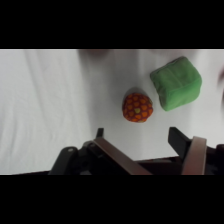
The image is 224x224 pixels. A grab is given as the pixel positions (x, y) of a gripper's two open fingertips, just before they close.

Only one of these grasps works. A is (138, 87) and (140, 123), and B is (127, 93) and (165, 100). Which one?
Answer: A

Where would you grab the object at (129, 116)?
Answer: [[120, 119], [152, 94]]

